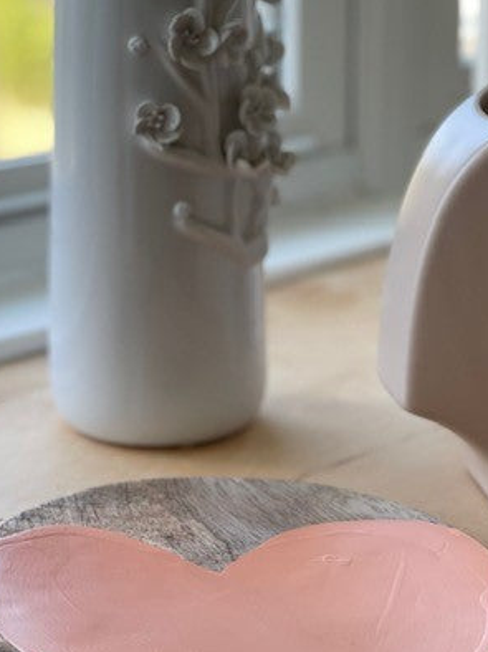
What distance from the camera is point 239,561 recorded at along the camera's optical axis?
0.64 m

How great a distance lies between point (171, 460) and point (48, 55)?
18.8 inches

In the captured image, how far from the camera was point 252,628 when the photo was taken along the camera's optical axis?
23.5 inches

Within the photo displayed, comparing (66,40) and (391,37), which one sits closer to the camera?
(66,40)

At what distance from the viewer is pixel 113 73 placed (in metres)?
0.73

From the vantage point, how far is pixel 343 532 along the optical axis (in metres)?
0.66

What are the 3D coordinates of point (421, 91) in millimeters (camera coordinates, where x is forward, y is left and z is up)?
(1248, -141, 187)

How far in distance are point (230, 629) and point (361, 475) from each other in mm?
186

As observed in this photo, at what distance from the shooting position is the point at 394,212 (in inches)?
47.1

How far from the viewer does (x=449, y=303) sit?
0.67 m

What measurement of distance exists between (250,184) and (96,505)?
0.18 m

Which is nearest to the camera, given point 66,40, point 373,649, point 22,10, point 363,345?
point 373,649

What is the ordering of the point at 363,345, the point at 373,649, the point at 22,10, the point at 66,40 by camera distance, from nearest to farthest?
the point at 373,649 < the point at 66,40 < the point at 363,345 < the point at 22,10

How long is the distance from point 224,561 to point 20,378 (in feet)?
0.99

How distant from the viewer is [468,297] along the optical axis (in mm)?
669

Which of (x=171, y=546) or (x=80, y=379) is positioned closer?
(x=171, y=546)

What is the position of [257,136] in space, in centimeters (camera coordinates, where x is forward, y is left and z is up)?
(75, -1, 9)

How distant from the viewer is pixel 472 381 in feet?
2.23

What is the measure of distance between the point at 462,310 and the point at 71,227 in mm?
206

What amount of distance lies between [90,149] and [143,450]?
0.50 ft

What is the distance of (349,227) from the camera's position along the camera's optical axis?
1163 mm

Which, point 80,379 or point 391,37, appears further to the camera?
point 391,37

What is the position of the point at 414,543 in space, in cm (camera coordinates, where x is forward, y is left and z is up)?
(65, -7, -9)
